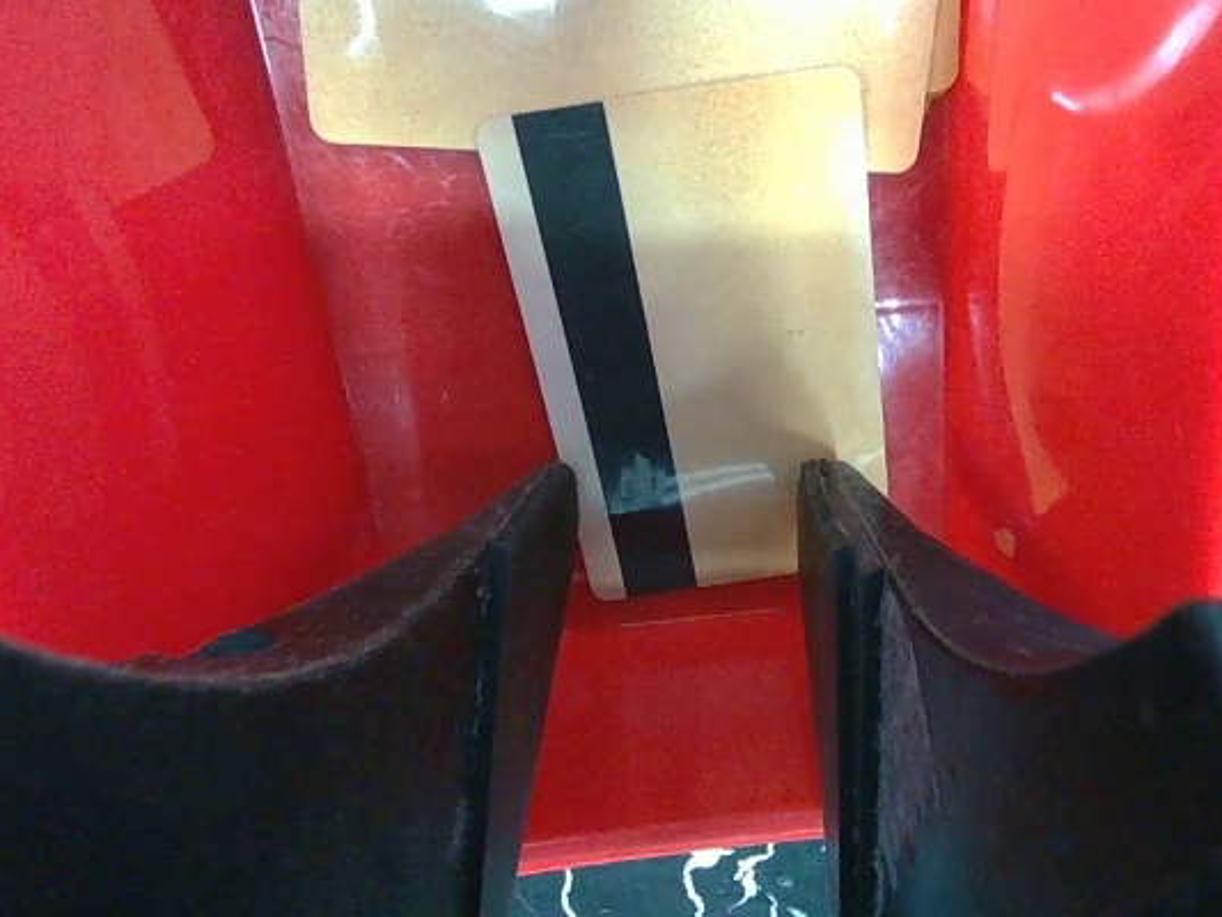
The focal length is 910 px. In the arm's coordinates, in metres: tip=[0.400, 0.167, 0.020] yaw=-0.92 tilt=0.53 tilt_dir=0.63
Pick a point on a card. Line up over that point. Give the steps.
Card: at (688, 228)
Where the gripper would land: (684, 476)
Gap right in the picture ≈ 0.001 m
Gap up in the picture ≈ 0.042 m
Picture right, in the arm's axes = (cos(yaw), sin(yaw)) = (cos(-0.92), sin(-0.92)) = (0.606, -0.796)
Picture up, in the arm's axes = (-sin(yaw), cos(yaw)) = (0.796, 0.606)
Move = gap right * picture right + gap up * picture up = 0.001 * (0.606, -0.796) + 0.042 * (0.796, 0.606) = (0.034, 0.025) m
New position = tip + move = (0.400, 0.167) + (0.034, 0.025) = (0.434, 0.192) m
Length of the move = sqrt(0.034^2 + 0.025^2) = 0.042 m
Already lined up (within 0.02 m)? 0.042 >= 0.02, so no
